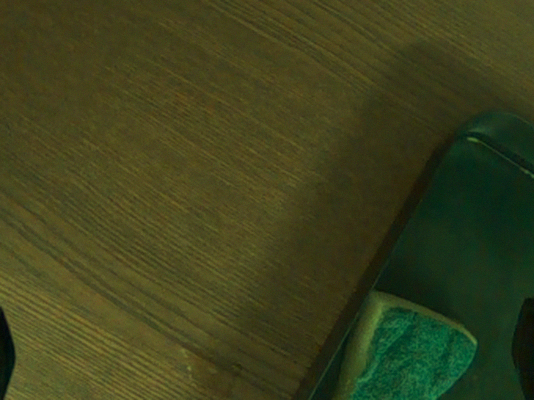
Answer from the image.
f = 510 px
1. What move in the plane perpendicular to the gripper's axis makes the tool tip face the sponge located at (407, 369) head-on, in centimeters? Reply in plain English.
I'd say 6.4cm to the right and 11.8cm down.
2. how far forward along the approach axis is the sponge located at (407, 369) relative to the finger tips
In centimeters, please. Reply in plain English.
About 9.2cm.
